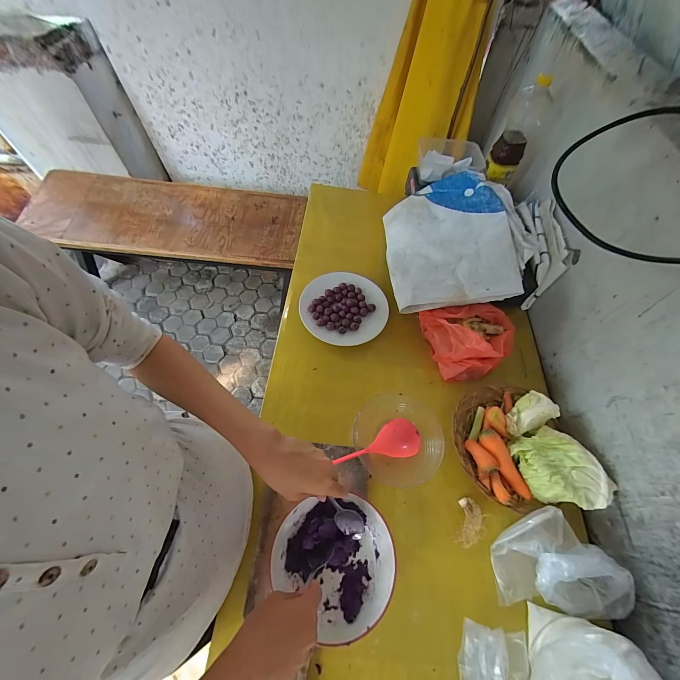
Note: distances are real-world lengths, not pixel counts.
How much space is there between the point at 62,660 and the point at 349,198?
942 millimetres

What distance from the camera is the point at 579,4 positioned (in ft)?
2.303

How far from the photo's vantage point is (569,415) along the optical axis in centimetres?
59.9

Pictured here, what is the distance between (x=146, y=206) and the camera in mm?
1200

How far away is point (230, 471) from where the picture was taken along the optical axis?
427 millimetres

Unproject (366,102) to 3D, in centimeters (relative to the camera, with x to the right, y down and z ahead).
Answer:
(8.8, -80.6, 100.1)

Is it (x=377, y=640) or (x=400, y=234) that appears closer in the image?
(x=377, y=640)

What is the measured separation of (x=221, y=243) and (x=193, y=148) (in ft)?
1.519

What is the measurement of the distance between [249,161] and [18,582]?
4.670 ft

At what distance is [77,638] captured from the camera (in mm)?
205

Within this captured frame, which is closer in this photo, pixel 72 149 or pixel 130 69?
pixel 130 69

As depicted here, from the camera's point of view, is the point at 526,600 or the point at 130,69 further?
the point at 130,69

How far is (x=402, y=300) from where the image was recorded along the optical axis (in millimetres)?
635

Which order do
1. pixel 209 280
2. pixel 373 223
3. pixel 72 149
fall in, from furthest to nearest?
1. pixel 209 280
2. pixel 72 149
3. pixel 373 223

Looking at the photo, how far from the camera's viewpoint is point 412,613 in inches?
18.20

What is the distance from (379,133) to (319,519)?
1192 millimetres

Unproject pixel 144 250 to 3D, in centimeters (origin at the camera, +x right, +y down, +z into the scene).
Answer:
(-73.9, -34.0, 114.1)

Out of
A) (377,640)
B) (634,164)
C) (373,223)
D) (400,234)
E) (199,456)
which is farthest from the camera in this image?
(373,223)

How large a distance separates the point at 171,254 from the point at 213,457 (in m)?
0.986

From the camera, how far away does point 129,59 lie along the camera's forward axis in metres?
0.993

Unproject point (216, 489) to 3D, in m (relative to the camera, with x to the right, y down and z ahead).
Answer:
(-0.155, 0.186, 0.385)

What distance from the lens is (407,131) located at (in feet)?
3.392

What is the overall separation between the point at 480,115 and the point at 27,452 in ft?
4.451
